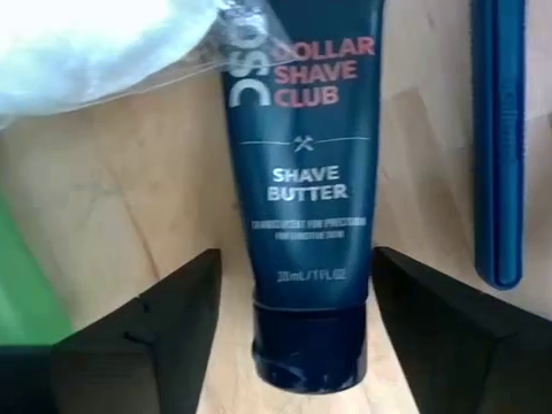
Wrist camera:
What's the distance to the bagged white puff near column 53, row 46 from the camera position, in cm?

7.8 centimeters

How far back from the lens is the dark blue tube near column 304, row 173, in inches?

3.3 inches

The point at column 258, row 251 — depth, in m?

0.087 meters

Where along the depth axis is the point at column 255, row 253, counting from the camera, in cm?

8.8 centimeters

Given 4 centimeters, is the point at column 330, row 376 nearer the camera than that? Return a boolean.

False

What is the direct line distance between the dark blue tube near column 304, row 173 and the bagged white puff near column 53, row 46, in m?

0.060 meters

